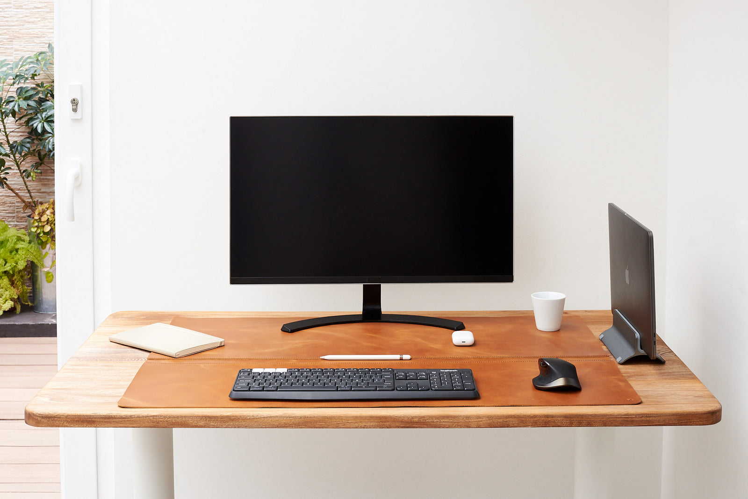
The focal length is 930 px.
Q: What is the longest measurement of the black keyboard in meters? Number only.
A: 0.42
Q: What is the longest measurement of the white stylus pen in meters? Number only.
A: 0.17
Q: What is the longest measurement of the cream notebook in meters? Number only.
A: 0.23
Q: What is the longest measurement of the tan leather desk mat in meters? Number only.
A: 0.92
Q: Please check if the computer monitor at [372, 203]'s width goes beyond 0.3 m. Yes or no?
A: yes
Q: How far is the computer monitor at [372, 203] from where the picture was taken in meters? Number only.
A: 1.97
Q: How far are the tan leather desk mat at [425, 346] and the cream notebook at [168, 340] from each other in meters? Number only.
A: 0.51
